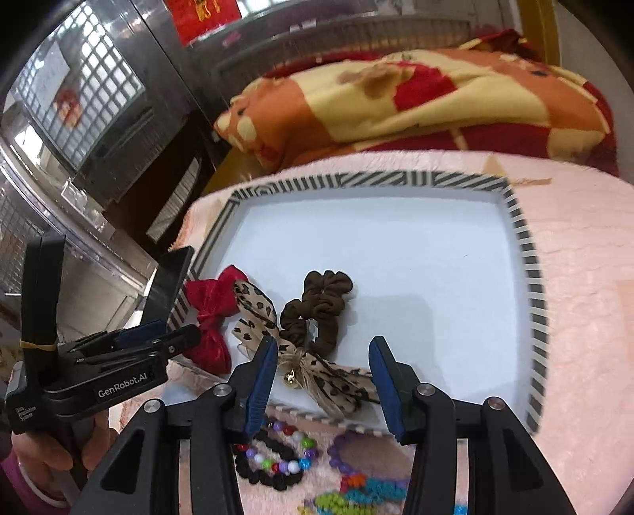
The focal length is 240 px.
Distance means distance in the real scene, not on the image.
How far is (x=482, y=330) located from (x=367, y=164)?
0.205 m

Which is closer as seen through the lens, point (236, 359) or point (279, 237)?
point (236, 359)

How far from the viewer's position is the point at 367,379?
0.145 meters

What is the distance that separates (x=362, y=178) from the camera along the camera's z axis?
23.6 cm

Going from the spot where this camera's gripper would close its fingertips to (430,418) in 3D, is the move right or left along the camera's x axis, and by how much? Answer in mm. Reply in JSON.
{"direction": "right", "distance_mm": 32}

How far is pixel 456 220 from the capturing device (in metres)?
0.208

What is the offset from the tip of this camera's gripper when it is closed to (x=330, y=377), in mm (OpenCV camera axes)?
(6, 29, 28)

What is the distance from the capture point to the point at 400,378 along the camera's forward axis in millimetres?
82

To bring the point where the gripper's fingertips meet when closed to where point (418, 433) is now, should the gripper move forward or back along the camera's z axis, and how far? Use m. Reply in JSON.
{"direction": "back", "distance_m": 0.069}

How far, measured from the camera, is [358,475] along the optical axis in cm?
12.7

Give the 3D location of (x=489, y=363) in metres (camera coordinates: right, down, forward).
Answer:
(0.126, 0.061, 0.141)

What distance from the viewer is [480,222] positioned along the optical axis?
19.8 centimetres

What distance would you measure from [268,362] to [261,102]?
0.323 meters

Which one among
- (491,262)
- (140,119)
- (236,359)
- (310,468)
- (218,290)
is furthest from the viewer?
(140,119)

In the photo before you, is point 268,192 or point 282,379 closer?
point 282,379

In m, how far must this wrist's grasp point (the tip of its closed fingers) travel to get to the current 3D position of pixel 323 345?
0.050

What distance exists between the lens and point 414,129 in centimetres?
23.7

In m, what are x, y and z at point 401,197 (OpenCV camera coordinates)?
(0.087, -0.089, 0.240)

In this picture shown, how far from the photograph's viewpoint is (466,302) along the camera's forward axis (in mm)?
170

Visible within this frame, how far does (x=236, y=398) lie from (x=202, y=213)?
1.101 ft

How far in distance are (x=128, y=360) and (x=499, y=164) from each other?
0.376 meters

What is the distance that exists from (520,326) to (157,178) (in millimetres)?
587

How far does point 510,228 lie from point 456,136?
14.3 centimetres

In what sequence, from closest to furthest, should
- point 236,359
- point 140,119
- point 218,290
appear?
1. point 236,359
2. point 218,290
3. point 140,119

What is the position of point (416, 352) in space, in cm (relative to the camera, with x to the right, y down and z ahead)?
(7.2, 5.3, 16.7)

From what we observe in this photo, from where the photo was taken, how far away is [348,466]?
0.139 meters
